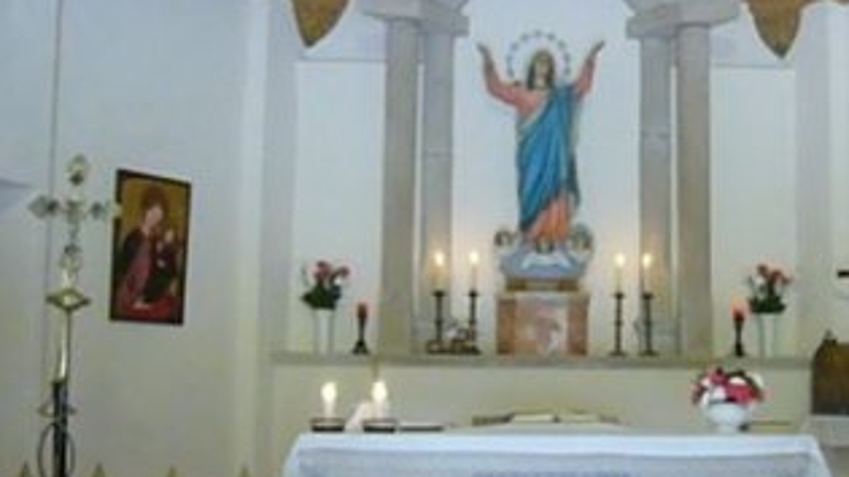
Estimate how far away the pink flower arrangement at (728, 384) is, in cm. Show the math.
Opposite edges: (692, 389), (764, 388)
Real span ≈ 37.2 cm
Span in the image = √((764 − 692)² + (389 − 388)²) = 72 px
Focal length ≈ 1270 px
Depth = focal length × real span / span in the image = 1270 × 37.2 / 72 = 656.2 cm
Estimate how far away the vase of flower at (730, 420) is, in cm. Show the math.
Opposite edges: (704, 415), (751, 415)
Real span ≈ 24.4 cm
Span in the image = 751 − 704 = 47 px
Depth = focal length × real span / span in the image = 1270 × 24.4 / 47 = 659.3 cm
